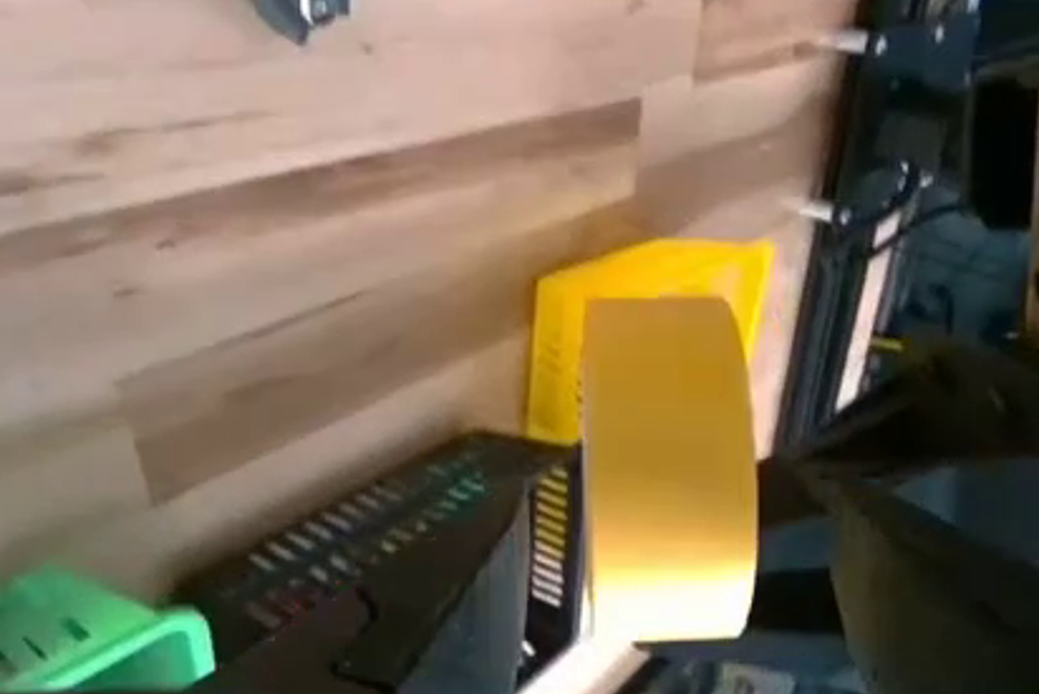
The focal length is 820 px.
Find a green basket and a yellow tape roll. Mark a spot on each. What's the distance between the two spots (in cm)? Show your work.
Green basket: pixel (39, 634), depth ≈ 18.7 cm
Yellow tape roll: pixel (667, 417), depth ≈ 12.3 cm
Difference across the image ≈ 15.1 cm
Depth difference = 18.7 - 12.3 = 6.4 cm
Total distance = √(difference across the image² + depth difference²) = √(15.1² + 6.4²) = 16.4 cm
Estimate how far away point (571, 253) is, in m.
0.351
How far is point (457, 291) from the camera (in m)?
0.303
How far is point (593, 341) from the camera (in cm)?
13.2
